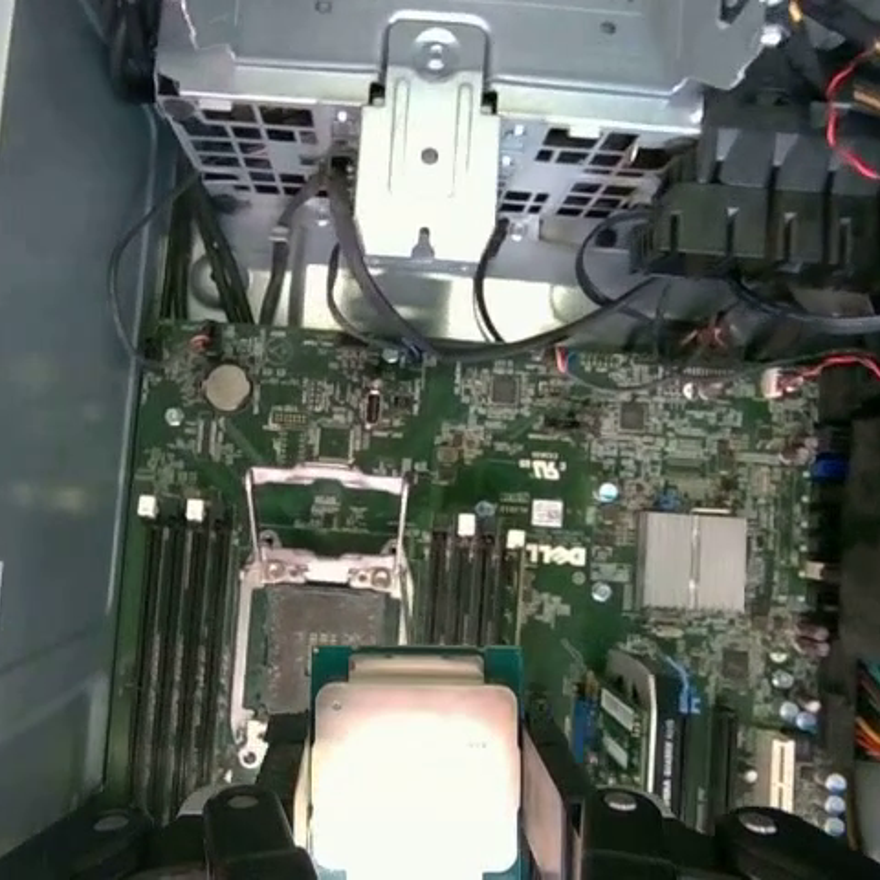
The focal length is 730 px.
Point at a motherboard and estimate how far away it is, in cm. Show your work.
Position in the image: (594, 512)
Opposite edges: (123, 570), (803, 583)
Size in pixels = sqrt((803 - 123)^2 + (583 - 570)^2) = 680 px
Real size ≈ 30.1 cm
Distance = focal length * real size / size in pixels = 730 * 30.1 / 680 = 32.3 cm
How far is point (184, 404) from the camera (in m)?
0.33
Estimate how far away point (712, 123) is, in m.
0.25
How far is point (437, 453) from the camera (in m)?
0.32
